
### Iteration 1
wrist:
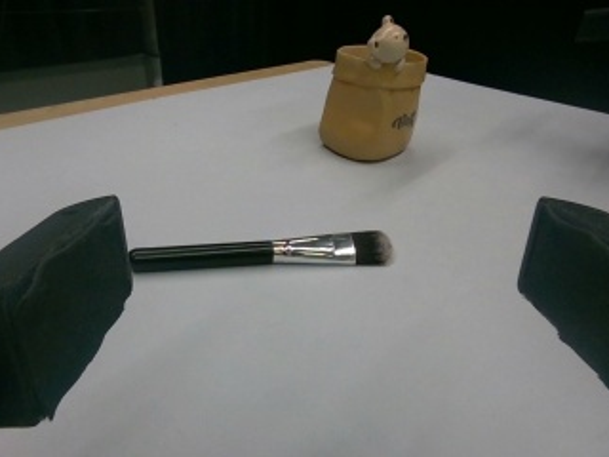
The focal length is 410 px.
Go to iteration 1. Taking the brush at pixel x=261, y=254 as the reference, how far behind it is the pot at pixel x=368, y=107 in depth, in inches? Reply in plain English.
Seen from the camera, the pot at pixel x=368, y=107 lies further off than the brush at pixel x=261, y=254 by about 4.1 in.


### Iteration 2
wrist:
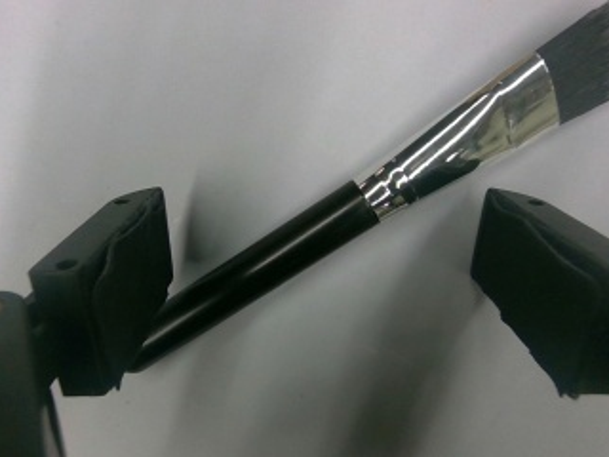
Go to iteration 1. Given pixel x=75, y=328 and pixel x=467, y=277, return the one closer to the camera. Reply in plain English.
Looking at pixel x=75, y=328 and pixel x=467, y=277, what sits nearer the lens is pixel x=75, y=328.

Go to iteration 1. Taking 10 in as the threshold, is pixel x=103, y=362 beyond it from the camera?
no

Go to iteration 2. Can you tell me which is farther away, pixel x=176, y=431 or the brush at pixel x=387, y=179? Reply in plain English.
Of pixel x=176, y=431 and the brush at pixel x=387, y=179, the more distant from the viewpoint is pixel x=176, y=431.

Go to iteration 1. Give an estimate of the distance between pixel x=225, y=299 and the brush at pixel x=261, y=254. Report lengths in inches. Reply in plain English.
The straight-line distance between pixel x=225, y=299 and the brush at pixel x=261, y=254 is 1.2 in.

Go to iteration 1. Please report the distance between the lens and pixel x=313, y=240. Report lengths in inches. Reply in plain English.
Measured from the camera, pixel x=313, y=240 is 9.1 in away.

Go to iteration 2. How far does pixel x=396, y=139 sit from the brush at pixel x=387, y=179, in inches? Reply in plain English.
Taking depth into account, the brush at pixel x=387, y=179 and pixel x=396, y=139 are 0.6 in apart.

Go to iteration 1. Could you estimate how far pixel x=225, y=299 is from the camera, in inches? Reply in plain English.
The distance between the lens and pixel x=225, y=299 is 8.0 in.

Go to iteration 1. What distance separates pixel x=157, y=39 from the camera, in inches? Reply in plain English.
Seen from the camera, pixel x=157, y=39 lies at a depth of 64.3 in.

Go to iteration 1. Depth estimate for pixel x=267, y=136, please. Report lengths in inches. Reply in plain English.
Pixel x=267, y=136 has a depth from the camera of 14.9 in.

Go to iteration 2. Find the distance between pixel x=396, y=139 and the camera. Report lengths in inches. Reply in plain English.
Measured from the camera, pixel x=396, y=139 is 4.1 in away.

